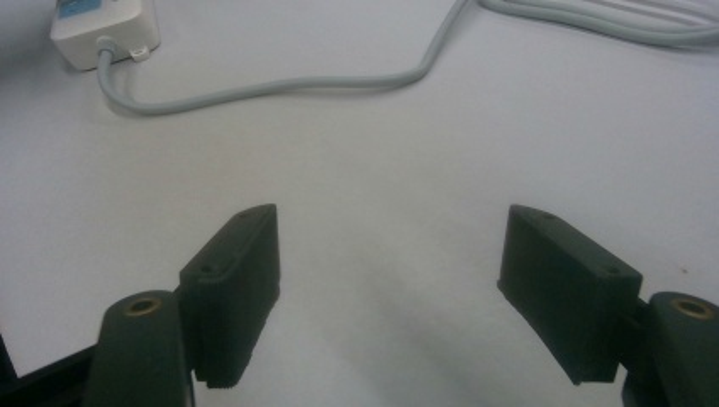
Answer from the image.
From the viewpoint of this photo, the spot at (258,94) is 25 cm away.
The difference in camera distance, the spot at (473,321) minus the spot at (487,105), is -7 cm.
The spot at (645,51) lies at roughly 24 cm from the camera.
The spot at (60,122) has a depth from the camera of 26 cm.
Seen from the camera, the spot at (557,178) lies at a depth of 19 cm.
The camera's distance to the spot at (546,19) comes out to 27 cm.
